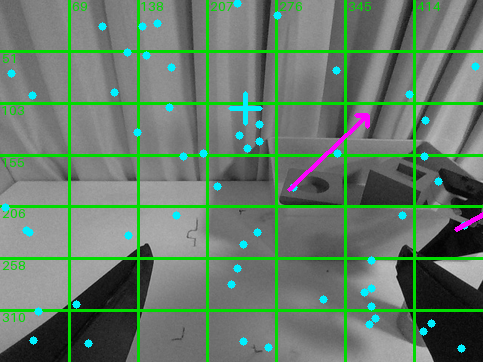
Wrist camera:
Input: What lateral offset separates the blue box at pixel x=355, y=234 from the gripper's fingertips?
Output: Right 15.2 cm.
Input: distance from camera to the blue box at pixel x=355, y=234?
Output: 42.1 cm.
